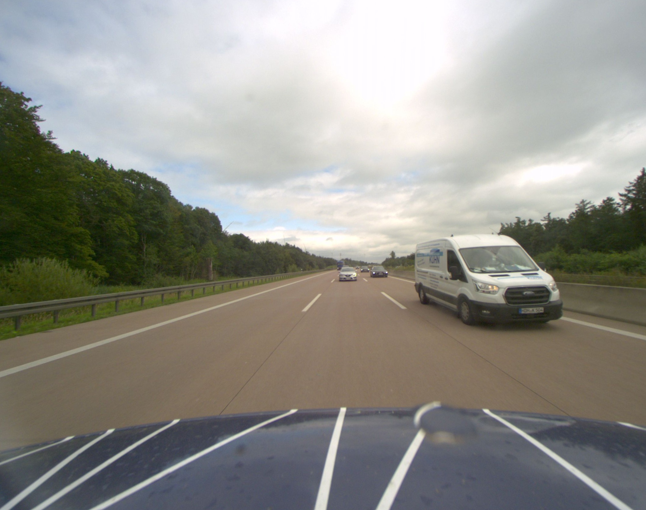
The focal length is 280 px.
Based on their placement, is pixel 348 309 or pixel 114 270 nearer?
pixel 348 309

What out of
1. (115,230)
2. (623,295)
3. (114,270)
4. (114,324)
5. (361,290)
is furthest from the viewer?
(114,270)

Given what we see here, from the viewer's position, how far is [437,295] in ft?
31.0

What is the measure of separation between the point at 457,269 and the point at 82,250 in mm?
34201

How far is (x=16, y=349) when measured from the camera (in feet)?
22.4

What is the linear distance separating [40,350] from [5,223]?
103 ft

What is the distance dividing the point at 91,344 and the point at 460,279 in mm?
10713

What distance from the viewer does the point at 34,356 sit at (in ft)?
20.4

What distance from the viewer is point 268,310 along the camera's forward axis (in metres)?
11.1

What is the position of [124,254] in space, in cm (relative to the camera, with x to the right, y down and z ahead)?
(-3682, 2, 5562)

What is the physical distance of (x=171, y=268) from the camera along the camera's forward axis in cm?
7203

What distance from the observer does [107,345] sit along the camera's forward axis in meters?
6.69

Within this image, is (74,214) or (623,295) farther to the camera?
(74,214)

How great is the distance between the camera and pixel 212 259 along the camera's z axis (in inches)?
3254

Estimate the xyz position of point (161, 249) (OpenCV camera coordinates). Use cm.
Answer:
(-3735, -115, 6872)

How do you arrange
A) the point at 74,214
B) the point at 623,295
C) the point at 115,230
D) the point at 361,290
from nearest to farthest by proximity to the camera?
the point at 623,295, the point at 361,290, the point at 74,214, the point at 115,230

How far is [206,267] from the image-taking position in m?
81.1

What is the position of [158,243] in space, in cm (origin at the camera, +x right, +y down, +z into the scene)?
(-3749, -254, 6802)

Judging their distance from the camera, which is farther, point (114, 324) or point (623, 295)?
point (114, 324)

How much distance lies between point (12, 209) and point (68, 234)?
4340 millimetres

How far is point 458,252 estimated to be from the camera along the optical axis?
435 inches

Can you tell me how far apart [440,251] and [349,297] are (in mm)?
5329

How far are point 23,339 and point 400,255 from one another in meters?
13.6
